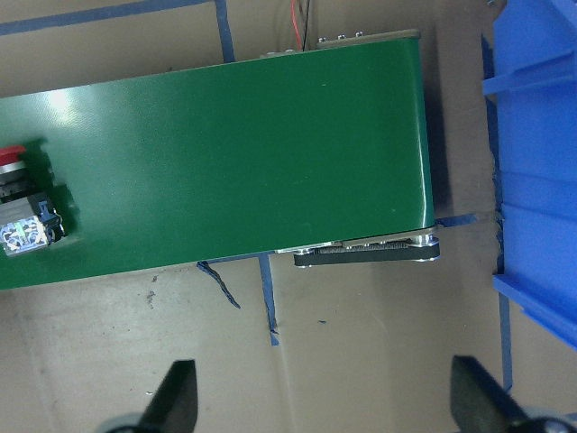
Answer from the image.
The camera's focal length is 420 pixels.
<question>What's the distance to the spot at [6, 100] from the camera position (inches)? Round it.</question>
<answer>13 inches.</answer>
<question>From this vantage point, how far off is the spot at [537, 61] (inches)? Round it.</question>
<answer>12 inches.</answer>
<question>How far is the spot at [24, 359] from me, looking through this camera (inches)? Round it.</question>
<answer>17 inches.</answer>
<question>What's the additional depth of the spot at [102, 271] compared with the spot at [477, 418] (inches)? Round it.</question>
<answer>9 inches.</answer>
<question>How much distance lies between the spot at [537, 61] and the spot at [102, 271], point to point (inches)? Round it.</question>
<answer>15 inches.</answer>
